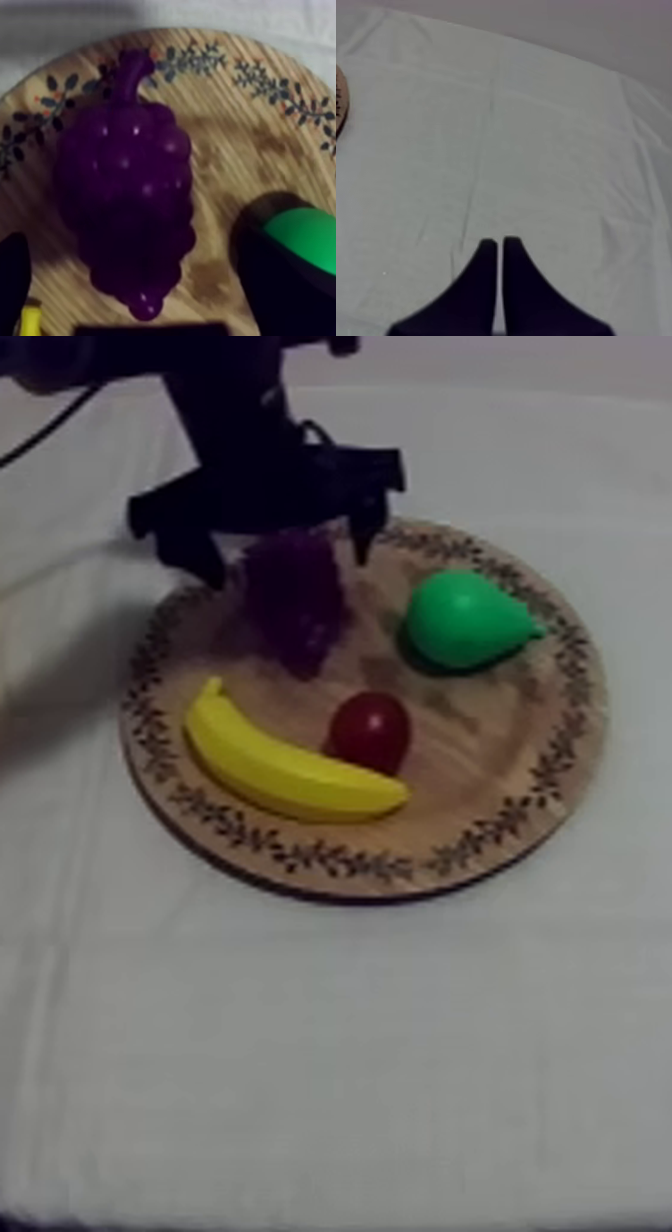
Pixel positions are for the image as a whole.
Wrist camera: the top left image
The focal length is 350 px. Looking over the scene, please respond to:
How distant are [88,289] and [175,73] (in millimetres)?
138

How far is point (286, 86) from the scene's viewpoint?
0.204 metres

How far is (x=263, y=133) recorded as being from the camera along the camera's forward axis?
0.209m

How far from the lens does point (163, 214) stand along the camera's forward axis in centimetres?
15.0

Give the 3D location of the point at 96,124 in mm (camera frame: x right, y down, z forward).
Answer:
(-30, -18, 144)

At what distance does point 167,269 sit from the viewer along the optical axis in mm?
160

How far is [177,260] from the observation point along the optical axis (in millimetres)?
161

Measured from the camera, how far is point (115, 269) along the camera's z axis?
156 mm

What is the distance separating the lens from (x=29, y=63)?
6.82 inches

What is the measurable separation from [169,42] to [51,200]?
10.8 cm

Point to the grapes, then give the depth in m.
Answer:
(127, 201), 0.144 m

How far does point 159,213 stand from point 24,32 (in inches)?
4.84

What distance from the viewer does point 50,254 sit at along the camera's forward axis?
188mm

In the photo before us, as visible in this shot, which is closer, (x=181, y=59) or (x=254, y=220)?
(x=181, y=59)

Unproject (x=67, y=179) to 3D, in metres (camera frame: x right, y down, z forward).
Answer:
(-0.044, 0.005, 0.149)

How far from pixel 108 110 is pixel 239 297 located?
162 millimetres

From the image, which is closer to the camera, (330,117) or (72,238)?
(72,238)

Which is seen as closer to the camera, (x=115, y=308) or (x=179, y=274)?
(x=179, y=274)
